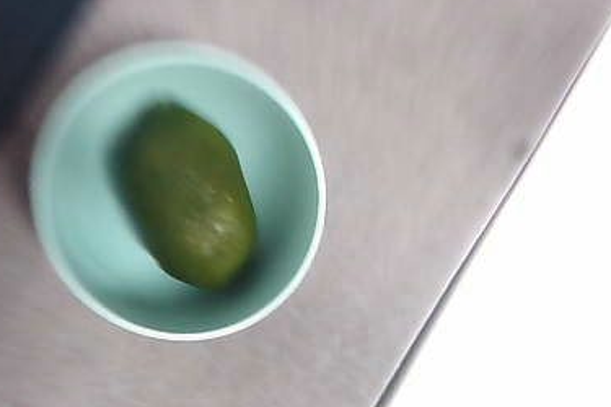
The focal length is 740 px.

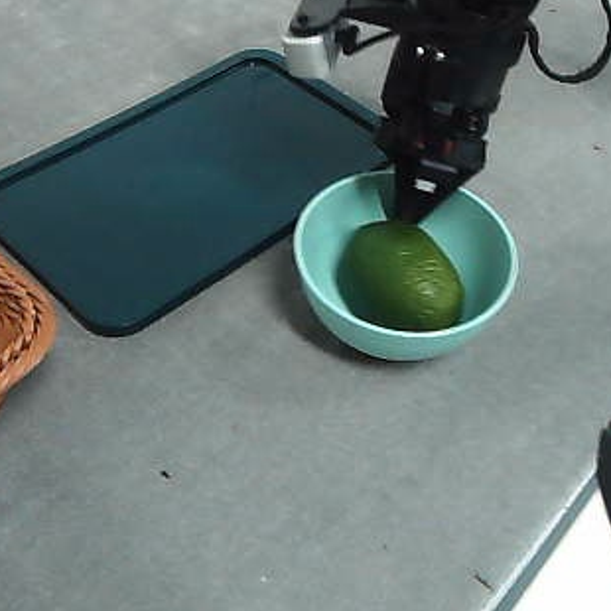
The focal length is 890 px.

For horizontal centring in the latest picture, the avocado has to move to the left.
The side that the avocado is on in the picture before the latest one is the left.
